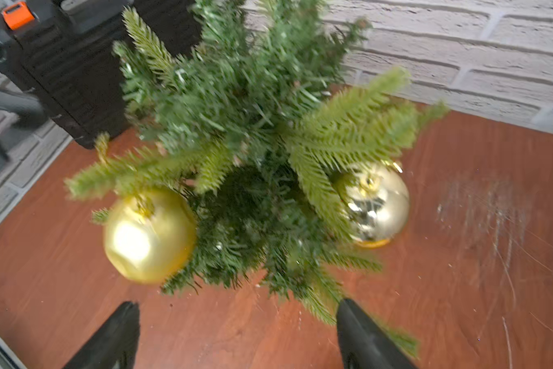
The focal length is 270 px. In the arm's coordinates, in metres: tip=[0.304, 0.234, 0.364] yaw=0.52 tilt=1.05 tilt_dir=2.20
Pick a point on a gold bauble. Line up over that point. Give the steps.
Gold bauble: pixel (150, 224)
Where the gripper would land: (285, 342)
Gap right in the picture: about -0.056 m
Gap up in the picture: about 0.045 m
Picture right, in the arm's axes = (cos(yaw), sin(yaw)) = (cos(0.52), sin(0.52)) = (0.868, 0.497)
Picture up, in the arm's axes = (-sin(yaw), cos(yaw)) = (-0.497, 0.868)
Move = gap right * picture right + gap up * picture up = -0.056 * (0.868, 0.497) + 0.045 * (-0.497, 0.868) = (-0.071, 0.011) m
Goal = tip + move = (0.304, 0.234) + (-0.071, 0.011) = (0.233, 0.245) m
Distance to move = sqrt((-0.071)^2 + 0.011^2) = 0.072 m
Already lined up (within 0.02 m)? 0.072 >= 0.02, so no
